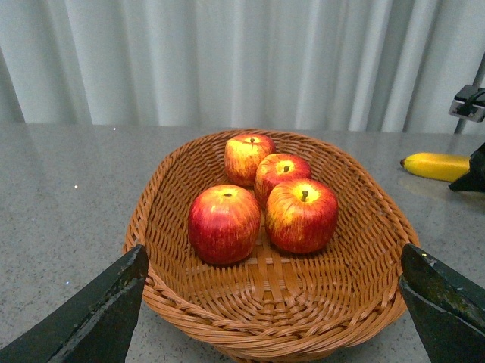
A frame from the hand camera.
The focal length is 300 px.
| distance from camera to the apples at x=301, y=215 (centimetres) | 26.7 |
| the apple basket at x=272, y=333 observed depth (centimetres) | 16.5 |
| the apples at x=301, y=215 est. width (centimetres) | 6.7 |
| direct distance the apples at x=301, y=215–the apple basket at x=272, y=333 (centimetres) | 12.2 |
